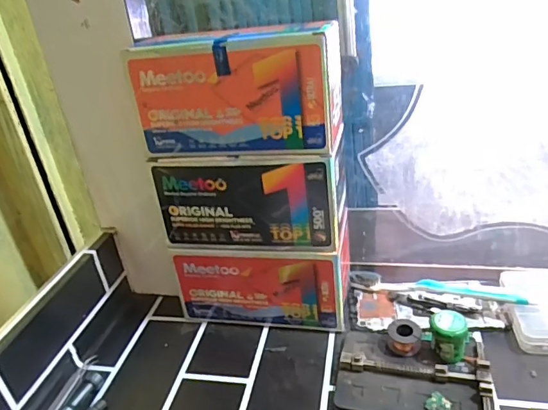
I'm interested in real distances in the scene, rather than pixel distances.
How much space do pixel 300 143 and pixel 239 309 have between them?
201mm

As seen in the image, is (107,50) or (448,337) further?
(107,50)

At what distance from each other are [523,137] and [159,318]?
43.3 cm

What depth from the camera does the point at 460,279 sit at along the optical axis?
51.5cm

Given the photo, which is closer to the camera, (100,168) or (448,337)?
(448,337)

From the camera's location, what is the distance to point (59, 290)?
0.447m

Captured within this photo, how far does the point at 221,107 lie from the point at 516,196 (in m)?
0.313

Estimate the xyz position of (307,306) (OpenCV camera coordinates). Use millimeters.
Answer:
(33, 103, 465)

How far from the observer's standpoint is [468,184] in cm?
48.0

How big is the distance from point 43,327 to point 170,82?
0.252 meters

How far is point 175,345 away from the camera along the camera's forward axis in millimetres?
484

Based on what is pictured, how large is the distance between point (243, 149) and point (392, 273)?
10.41 inches

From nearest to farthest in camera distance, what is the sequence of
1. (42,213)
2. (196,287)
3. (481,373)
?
(481,373) → (196,287) → (42,213)

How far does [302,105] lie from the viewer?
0.377m

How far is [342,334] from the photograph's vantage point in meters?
0.468

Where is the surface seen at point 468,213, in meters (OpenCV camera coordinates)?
(0.206, 0.009, 0.489)

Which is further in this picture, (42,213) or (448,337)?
(42,213)

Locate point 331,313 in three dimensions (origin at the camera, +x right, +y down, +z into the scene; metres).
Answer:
(0.057, 0.109, 0.460)

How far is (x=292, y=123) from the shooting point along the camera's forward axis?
386 millimetres

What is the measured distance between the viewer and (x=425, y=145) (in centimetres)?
47.0

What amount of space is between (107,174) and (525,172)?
17.13 inches

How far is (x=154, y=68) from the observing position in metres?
0.390

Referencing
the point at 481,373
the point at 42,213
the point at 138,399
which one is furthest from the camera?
the point at 42,213
